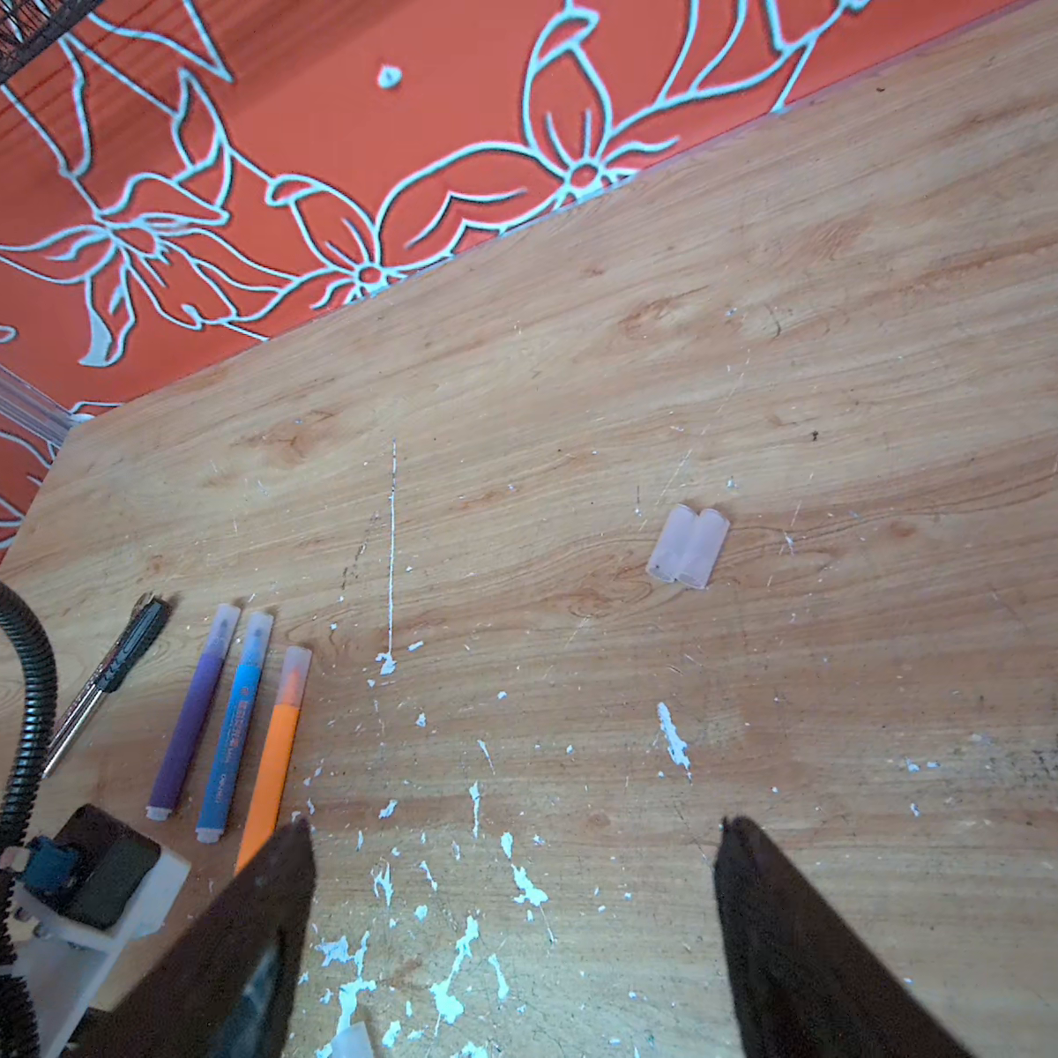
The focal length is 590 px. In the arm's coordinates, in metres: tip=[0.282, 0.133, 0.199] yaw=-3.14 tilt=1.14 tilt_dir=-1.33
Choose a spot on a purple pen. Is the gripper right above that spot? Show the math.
Purple pen: pixel (185, 736)
Spot straight below the gripper: (731, 913)
Gap right in the picture ≈ -0.328 m
Gap up in the picture ≈ 0.102 m
Picture right, in the arm's axes = (cos(yaw), sin(yaw)) = (cos(-3.14), sin(-3.14)) = (-1.000, -0.002)
Picture up, in the arm's axes = (-sin(yaw), cos(yaw)) = (0.002, -1.000)
Move = gap right × picture right + gap up × picture up = -0.328 × (-1.000, -0.002) + 0.102 × (0.002, -1.000) = (0.328, -0.101) m
Goal = tip + move = (0.282, 0.133) + (0.328, -0.101) = (0.610, 0.032) m
Distance to move = √(0.328² + (-0.101)²) = 0.343 m
Lined up (within 0.02 m)? 0.343 ≥ 0.02, so no
